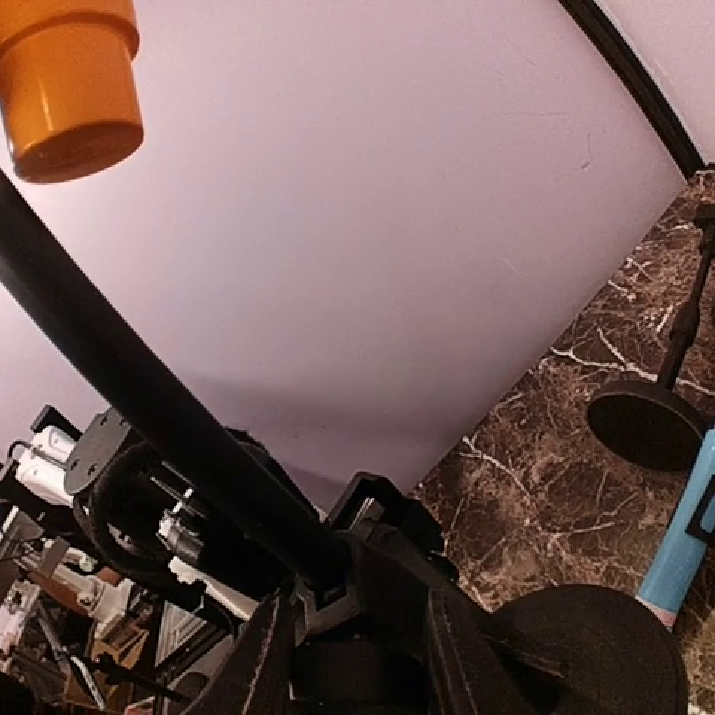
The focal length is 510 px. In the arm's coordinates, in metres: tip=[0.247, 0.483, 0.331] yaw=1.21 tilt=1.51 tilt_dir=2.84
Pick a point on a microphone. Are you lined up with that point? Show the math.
Microphone: pixel (691, 529)
Going straight down, the gripper lands at: (360, 617)
Gap right in the picture: about 0.061 m
Gap up in the picture: about 0.133 m
Picture right, in the arm's axes = (cos(yaw), sin(yaw)) = (cos(1.21), sin(1.21)) = (0.353, 0.936)
Picture up, in the arm's axes = (-sin(yaw), cos(yaw)) = (-0.936, 0.353)
Move = gap right * picture right + gap up * picture up = 0.061 * (0.353, 0.936) + 0.133 * (-0.936, 0.353) = (-0.103, 0.104) m
New position = tip + move = (0.247, 0.483) + (-0.103, 0.104) = (0.144, 0.587) m
Length of the move = sqrt((-0.103)^2 + 0.104^2) = 0.146 m
Lined up (within 0.02 m)? 0.146 >= 0.02, so no
